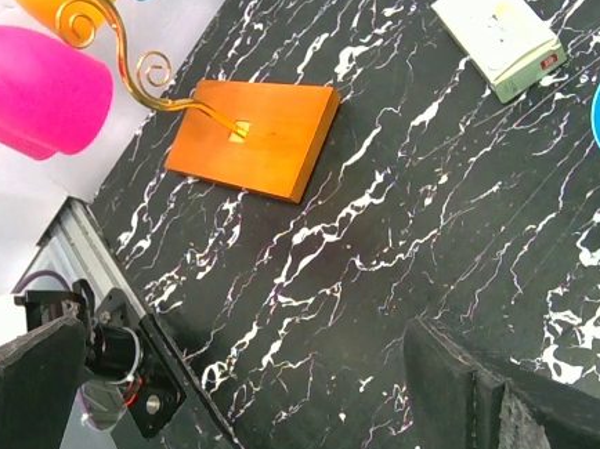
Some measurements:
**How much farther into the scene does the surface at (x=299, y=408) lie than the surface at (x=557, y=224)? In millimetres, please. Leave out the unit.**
67

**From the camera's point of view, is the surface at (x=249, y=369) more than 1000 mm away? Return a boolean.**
False

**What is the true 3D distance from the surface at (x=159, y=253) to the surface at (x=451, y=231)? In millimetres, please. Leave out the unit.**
359

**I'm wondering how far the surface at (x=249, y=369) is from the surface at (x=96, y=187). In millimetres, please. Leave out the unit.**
415

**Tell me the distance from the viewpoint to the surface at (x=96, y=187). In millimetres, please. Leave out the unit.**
787

